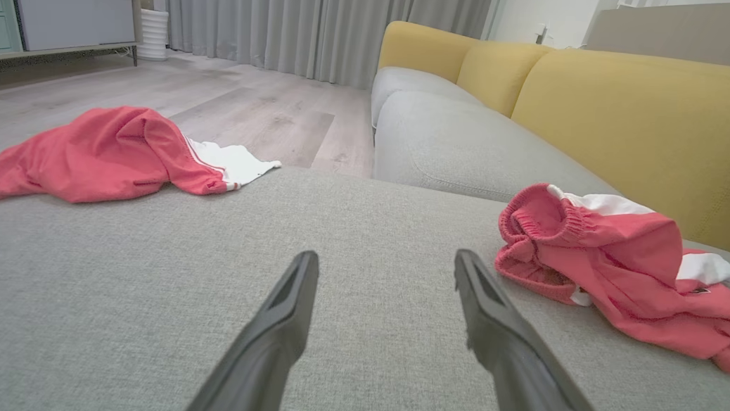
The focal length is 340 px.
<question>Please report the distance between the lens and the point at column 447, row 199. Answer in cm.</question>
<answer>46.4</answer>
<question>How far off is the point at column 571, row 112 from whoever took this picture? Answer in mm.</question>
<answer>1164</answer>
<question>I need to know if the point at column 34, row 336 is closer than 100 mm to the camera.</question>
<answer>Nope</answer>
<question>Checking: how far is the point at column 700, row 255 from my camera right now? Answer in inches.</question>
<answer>11.7</answer>
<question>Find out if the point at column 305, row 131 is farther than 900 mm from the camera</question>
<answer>Yep</answer>
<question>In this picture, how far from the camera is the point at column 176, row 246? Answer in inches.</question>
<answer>10.6</answer>
